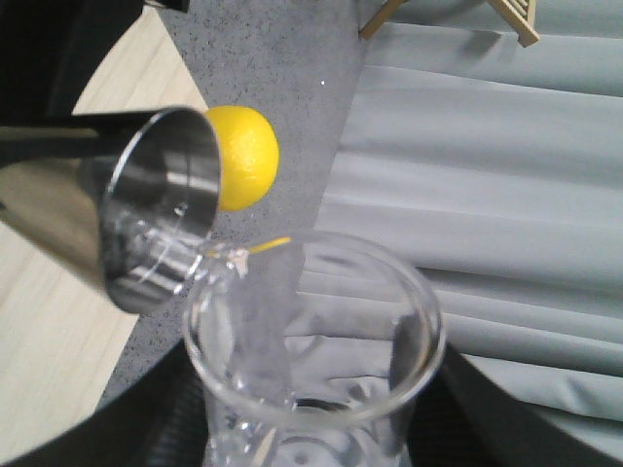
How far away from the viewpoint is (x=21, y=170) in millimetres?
96

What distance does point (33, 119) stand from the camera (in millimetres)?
106

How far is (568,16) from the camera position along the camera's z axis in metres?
0.808

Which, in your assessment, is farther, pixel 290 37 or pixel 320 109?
pixel 320 109

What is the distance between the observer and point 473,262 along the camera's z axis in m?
0.630

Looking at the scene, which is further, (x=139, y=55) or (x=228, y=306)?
(x=139, y=55)

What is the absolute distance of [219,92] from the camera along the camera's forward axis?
0.400m

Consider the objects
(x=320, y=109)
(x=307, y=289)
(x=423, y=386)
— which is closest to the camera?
(x=423, y=386)

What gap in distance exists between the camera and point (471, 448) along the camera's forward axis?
72 mm

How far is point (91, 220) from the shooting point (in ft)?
0.288

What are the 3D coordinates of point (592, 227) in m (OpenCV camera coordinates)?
(0.357, 0.005, 0.618)

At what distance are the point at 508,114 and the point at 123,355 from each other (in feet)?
2.051

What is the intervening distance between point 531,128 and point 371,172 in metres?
0.238

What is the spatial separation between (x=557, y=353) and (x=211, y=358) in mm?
544

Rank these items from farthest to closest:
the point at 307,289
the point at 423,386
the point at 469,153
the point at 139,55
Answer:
the point at 469,153 → the point at 139,55 → the point at 307,289 → the point at 423,386

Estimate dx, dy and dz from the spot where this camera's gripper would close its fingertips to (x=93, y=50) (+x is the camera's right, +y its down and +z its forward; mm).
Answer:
(-58, -76, 7)

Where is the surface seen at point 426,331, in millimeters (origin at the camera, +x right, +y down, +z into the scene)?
(24, 23, 103)

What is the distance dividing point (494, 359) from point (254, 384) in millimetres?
510

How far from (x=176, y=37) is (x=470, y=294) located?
0.463 m

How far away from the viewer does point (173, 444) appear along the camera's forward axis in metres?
0.078

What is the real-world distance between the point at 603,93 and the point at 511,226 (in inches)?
10.56

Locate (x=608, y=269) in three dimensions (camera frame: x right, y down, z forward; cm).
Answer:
(36.0, 5.6, 58.8)

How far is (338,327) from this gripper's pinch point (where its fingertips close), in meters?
0.008

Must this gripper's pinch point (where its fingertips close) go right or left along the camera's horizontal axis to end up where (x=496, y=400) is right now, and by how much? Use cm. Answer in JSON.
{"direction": "right", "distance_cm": 2.9}

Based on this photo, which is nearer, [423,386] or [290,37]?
[423,386]

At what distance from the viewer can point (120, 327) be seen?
0.968ft

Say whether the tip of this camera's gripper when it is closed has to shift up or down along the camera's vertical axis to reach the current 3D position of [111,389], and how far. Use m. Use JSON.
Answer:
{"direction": "down", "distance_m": 0.080}
